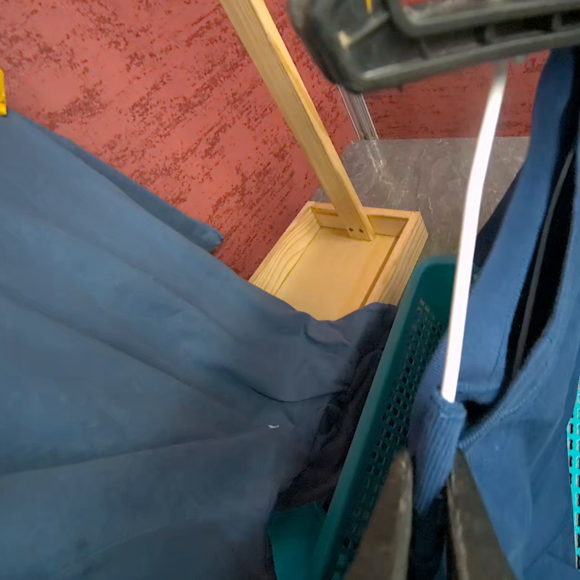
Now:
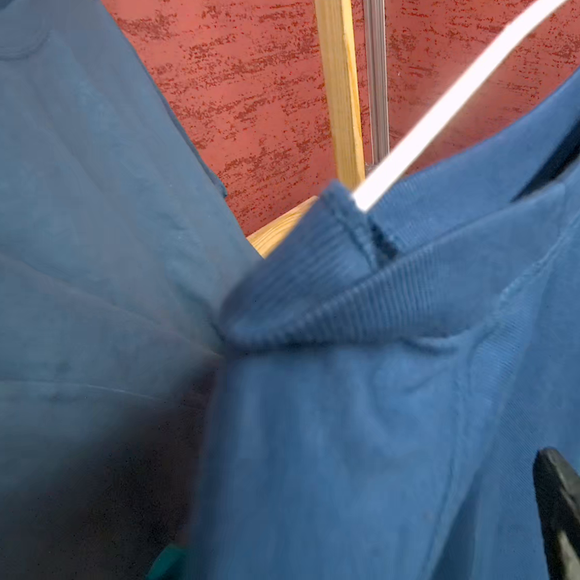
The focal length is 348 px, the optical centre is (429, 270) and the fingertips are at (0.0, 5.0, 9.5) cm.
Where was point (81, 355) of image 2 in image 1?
[93, 525]
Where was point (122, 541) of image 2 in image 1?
out of view
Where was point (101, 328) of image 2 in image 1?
[103, 492]
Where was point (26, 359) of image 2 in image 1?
[41, 556]
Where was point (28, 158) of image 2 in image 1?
out of view
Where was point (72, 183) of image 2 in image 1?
[39, 344]
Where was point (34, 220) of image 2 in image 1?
[9, 409]
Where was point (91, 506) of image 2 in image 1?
out of view
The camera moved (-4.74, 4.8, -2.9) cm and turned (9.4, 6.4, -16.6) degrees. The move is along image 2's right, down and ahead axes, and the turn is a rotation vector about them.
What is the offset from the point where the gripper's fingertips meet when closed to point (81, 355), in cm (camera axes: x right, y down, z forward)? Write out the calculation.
Match in image 1: (93, 525)
Lens distortion: small
Corrected for the turn = (93, 525) rotated by (-9.4, -6.4, 16.6) degrees = (-139, 521)
Shift in x = -139 - 81 = -220 px
Pixels from centre = -139 - 429 = -568 px
Depth = (focal length × move right - pixels from centre × move ahead) / shift = (348 × (-4.74) - (-568) × (-2.9)) / (-220) = (-1649.52 - 1647.2) / (-220) = -3296.72 / (-220) = 15.0 cm
Right of the camera ≈ -15.1 cm
Down from the camera ≈ 3.4 cm
From the fingertips = (right, down, depth) - fingertips = (-15.1, 3.4, 15.0) - (0.0, 5.0, 9.5) = (-15.1, -1.6, 5.5) cm
If I closed now, would that point be between the fingertips? no
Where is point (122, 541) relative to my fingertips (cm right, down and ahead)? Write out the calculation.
Match in image 1: out of view, so can't triangulate
Depth by eye ≈ 18.8 cm
Right of the camera ≈ -16.6 cm
Down from the camera ≈ 13.7 cm
From the fingertips = (right, down, depth) - fingertips = (-16.6, 13.7, 18.8) - (0.0, 5.0, 9.5) = (-16.6, 8.7, 9.3) cm
If I closed now, would that point be between the fingertips? no
